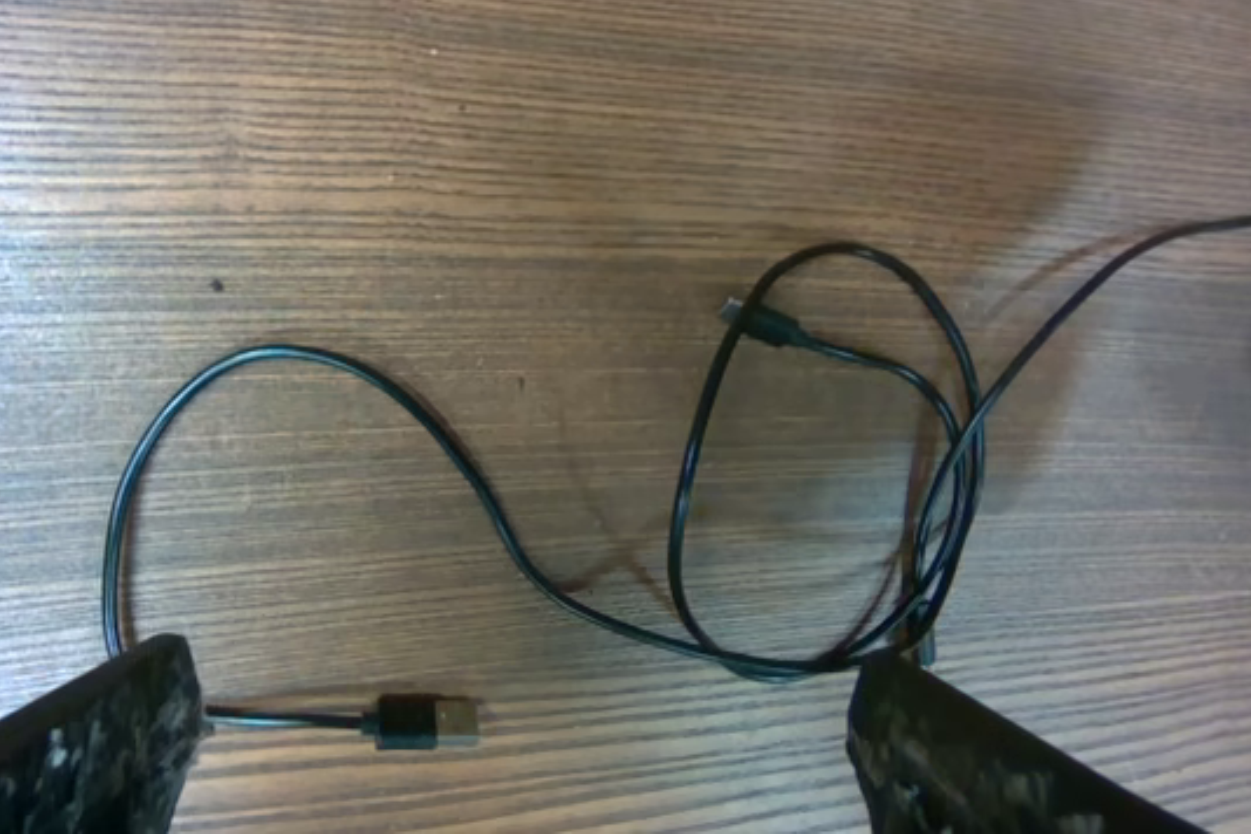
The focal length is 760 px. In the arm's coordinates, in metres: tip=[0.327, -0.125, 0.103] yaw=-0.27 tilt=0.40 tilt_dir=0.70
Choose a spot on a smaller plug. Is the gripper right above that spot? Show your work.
Smaller plug: at (736, 312)
Spot straight below the gripper: (432, 484)
Offset right in the image ~ 0.088 m
Offset up in the image ~ 0.047 m
Image right, in the arm's axes = (cos(yaw), sin(yaw)) = (cos(-0.27), sin(-0.27)) = (0.964, -0.267)
Image up, in the arm's axes = (-sin(yaw), cos(yaw)) = (0.267, 0.964)
Move = offset right * image right + offset up * image up = 0.088 * (0.964, -0.267) + 0.047 * (0.267, 0.964) = (0.097, 0.022) m
Target = tip + move = (0.327, -0.125) + (0.097, 0.022) = (0.424, -0.103) m
Distance to move = sqrt(0.097**2 + 0.022**2) = 0.099 m
Lined up (within 0.02 m)? 0.099 >= 0.02, so no
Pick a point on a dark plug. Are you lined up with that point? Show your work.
Dark plug: at (422, 722)
Spot straight below the gripper: (432, 484)
Offset right in the image ~ -0.004 m
Offset up in the image ~ -0.065 m
Image right, in the arm's axes = (cos(yaw), sin(yaw)) = (cos(-0.27), sin(-0.27)) = (0.964, -0.267)
Image up, in the arm's axes = (-sin(yaw), cos(yaw)) = (0.267, 0.964)
Move = offset right * image right + offset up * image up = -0.004 * (0.964, -0.267) + (-0.065) * (0.267, 0.964) = (-0.021, -0.062) m
Target = tip + move = (0.327, -0.125) + (-0.021, -0.062) = (0.306, -0.187) m
Distance to move = sqrt((-0.021)**2 + (-0.062)**2) = 0.065 m
Lined up (within 0.02 m)? 0.065 >= 0.02, so no
